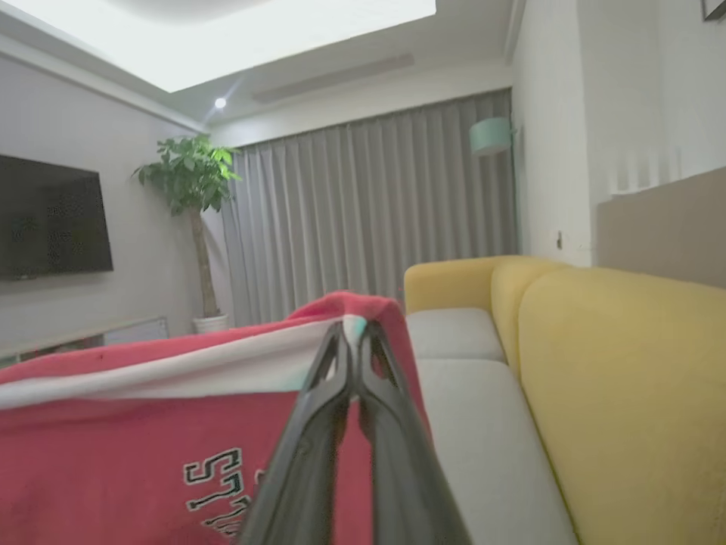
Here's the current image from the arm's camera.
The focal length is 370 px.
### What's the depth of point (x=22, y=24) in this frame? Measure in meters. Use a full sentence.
Point (x=22, y=24) has a depth from the camera of 2.135 meters.

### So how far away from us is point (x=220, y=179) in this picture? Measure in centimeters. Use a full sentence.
Relative to the camera, point (x=220, y=179) sits at a depth of 340.8 centimeters.

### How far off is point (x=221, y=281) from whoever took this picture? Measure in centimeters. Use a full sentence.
Point (x=221, y=281) is at a depth of 397.7 centimeters.

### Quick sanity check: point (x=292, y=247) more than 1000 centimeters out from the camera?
nope

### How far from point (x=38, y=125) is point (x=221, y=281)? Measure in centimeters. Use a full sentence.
The segment joining point (x=221, y=281) and point (x=38, y=125) has a length of 202.8 centimeters.

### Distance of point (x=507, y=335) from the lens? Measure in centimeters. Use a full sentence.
The camera is separated from point (x=507, y=335) by 152.9 centimeters.

